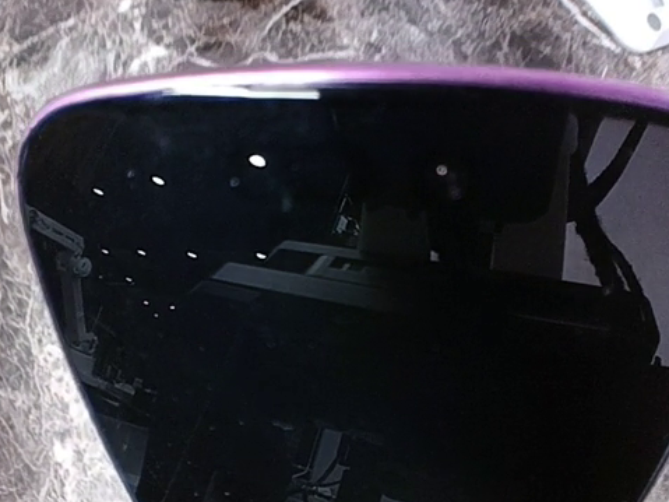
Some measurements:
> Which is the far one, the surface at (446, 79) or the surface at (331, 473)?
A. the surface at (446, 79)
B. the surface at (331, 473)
B.
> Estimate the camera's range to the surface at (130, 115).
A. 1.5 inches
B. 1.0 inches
A.
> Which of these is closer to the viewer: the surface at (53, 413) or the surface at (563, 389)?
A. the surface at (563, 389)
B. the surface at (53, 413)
A.
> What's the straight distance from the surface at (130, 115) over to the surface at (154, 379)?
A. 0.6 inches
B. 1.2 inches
B.
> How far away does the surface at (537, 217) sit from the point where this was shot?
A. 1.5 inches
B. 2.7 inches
A.
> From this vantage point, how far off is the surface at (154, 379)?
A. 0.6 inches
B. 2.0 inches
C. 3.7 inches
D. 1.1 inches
B.
